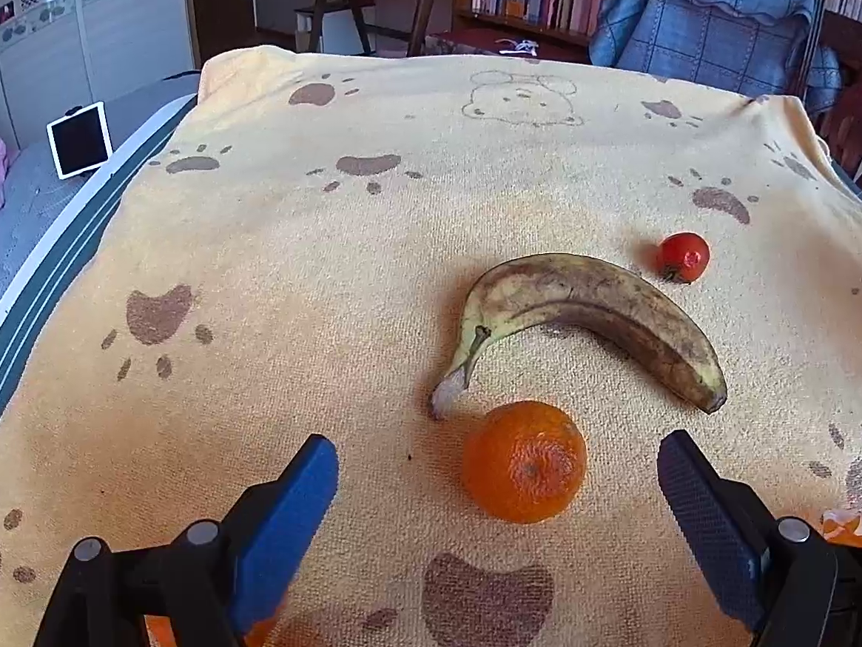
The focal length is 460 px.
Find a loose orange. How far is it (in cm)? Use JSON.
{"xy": [523, 460], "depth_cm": 12.8}
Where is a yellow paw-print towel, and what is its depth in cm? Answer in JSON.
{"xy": [279, 268], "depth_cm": 20.9}
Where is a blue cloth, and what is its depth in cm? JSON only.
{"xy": [709, 24], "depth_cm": 85.6}
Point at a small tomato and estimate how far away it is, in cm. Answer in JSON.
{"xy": [684, 256], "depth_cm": 22.0}
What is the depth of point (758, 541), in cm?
6.6
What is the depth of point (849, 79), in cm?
70.2
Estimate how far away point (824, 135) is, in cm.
79.9
